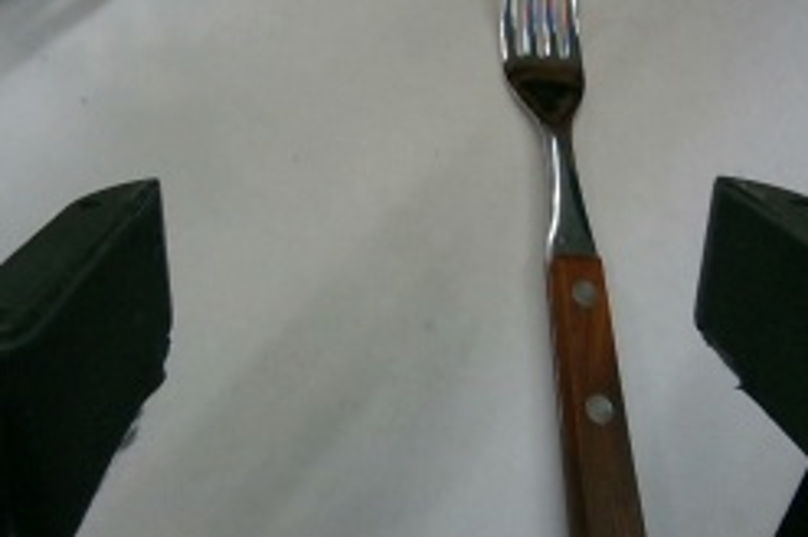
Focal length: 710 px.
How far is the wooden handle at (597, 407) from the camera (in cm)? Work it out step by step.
Physical size ≈ 1.4 cm
Edge pixels: (560, 413), (621, 404)
Size in pixels = sqrt((621 - 560)^2 + (413 - 404)^2) = 62 px
Depth = focal length * physical size / size in pixels = 710 * 1.4 / 62 = 16.0 cm
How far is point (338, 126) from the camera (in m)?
0.198
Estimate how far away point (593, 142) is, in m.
0.202
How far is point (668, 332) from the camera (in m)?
0.177
